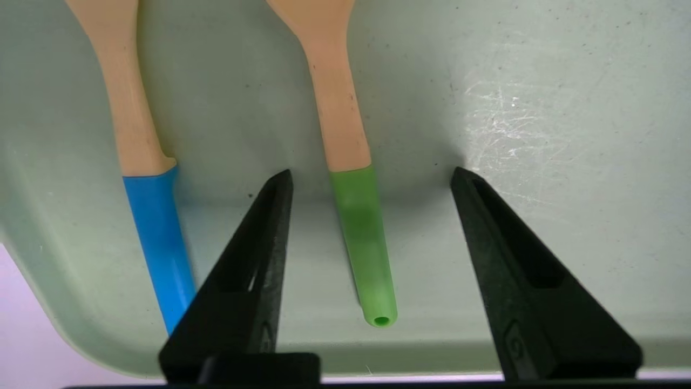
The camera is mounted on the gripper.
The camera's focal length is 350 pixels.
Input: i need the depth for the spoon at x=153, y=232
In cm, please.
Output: I'd say 11.4 centimeters.
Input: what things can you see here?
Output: two utensils, a tray and gripper fingers
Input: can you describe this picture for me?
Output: a black gripper is open over a pale tray holding two wooden-looking utensils, one with a blue handle end and one with a green one.
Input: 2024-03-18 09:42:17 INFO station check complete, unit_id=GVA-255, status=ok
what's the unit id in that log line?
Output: GVA-255
